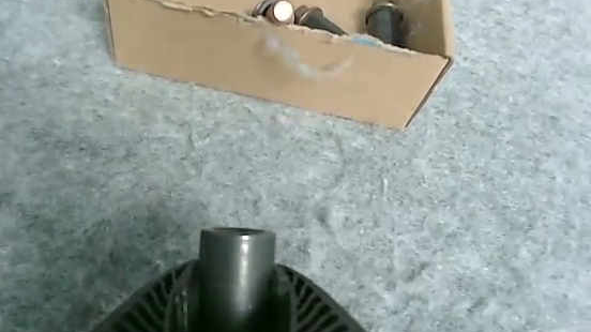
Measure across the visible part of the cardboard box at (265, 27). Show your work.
True size ≈ 15.3 cm
Edge pixels: (109, 27), (453, 27)
Size in pixels = 453 - 109 = 344 px
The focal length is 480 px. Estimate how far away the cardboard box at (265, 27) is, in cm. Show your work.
Depth = focal length * true size / size in pixels = 480 * 15.3 / 344 = 21.3 cm
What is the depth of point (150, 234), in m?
0.192
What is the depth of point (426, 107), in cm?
25.9
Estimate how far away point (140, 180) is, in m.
0.204
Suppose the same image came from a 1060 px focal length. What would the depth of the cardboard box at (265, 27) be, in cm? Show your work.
Depth = focal length * true size / size in pixels = 1060 * 15.3 / 344 = 47.1 cm
